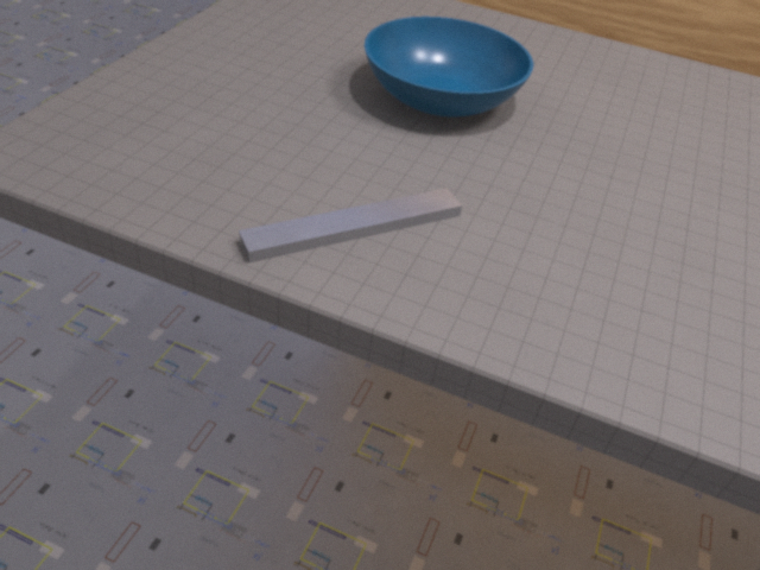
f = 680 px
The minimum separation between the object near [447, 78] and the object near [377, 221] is 8.7 centimeters.
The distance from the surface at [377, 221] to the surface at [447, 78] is 23.6 centimeters.
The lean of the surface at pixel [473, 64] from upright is 49 degrees.
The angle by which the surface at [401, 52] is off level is 48 degrees.
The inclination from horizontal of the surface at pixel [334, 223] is 0 degrees.
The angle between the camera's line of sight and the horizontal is 43 degrees.
